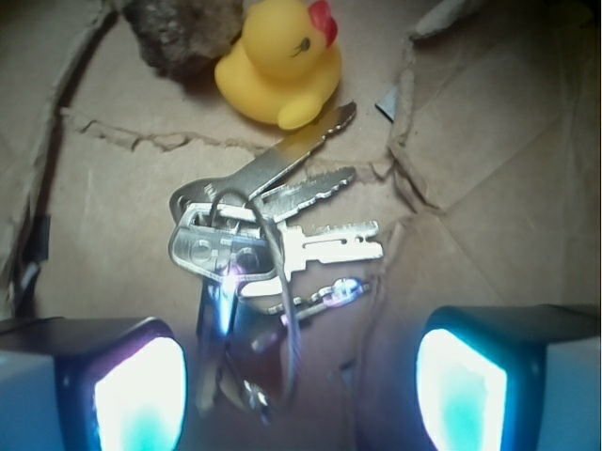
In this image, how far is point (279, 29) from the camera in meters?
0.066

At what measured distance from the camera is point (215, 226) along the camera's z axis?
0.277ft

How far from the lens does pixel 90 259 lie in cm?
8.7

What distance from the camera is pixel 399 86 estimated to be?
0.281ft

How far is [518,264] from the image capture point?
84 millimetres

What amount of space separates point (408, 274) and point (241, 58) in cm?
7.3

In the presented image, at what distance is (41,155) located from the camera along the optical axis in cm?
8.5

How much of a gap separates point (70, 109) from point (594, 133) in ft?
0.512

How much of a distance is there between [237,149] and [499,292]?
85 millimetres

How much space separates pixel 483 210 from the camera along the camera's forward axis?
85 millimetres

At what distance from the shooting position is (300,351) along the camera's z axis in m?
0.086

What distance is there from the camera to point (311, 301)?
0.282 ft

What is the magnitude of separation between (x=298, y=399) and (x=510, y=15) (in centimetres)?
12.9

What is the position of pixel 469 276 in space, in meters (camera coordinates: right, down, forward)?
(0.051, 0.013, 0.085)

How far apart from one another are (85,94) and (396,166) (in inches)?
3.81

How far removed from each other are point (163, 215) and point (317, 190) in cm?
4.5

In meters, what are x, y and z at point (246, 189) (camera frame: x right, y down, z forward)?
(-0.011, -0.012, 0.088)

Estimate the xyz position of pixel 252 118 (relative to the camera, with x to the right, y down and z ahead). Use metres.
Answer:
(-0.010, -0.031, 0.087)
